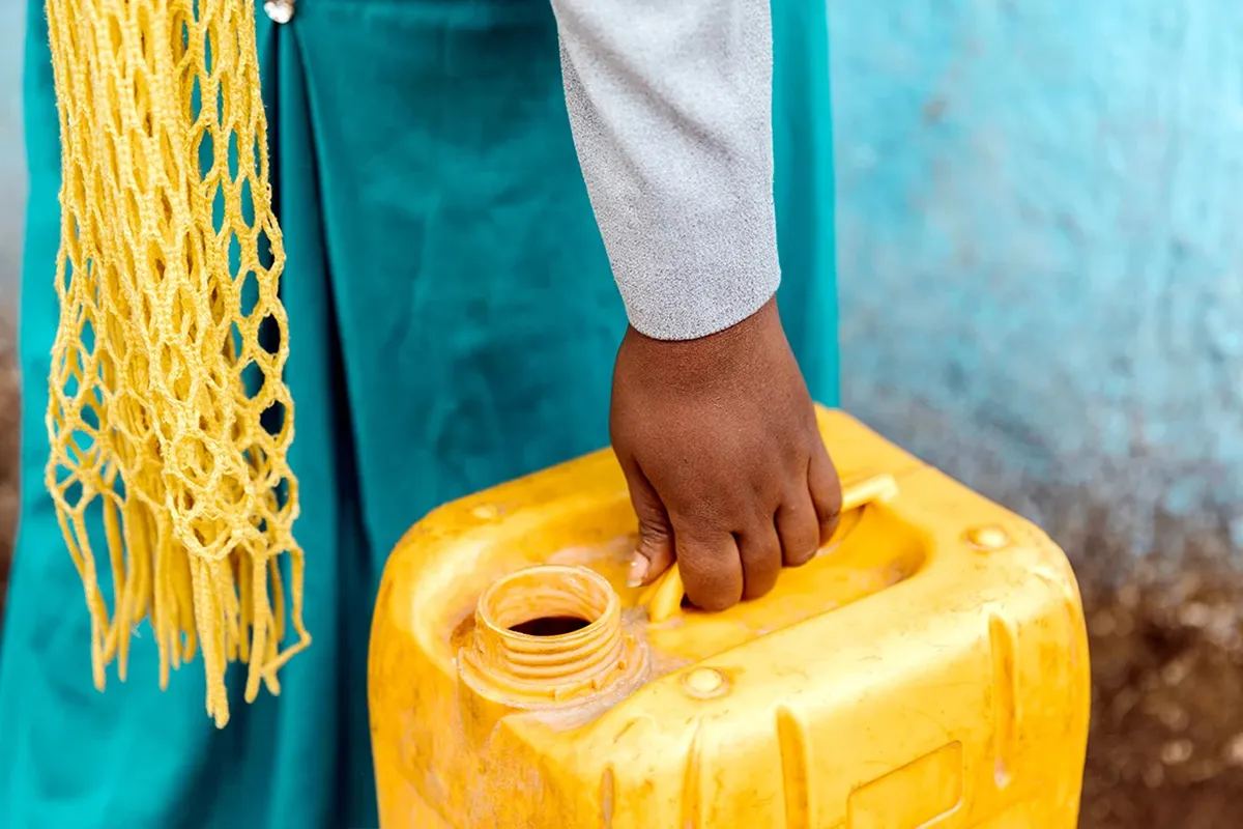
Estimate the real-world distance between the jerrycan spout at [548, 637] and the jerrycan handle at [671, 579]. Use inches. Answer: 2.5in
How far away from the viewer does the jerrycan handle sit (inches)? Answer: 31.6in
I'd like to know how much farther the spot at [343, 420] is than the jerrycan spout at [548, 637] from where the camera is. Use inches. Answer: 7.5in
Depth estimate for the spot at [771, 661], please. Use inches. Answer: 30.3in
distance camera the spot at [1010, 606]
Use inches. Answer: 31.6in
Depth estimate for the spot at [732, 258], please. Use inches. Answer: 29.1in
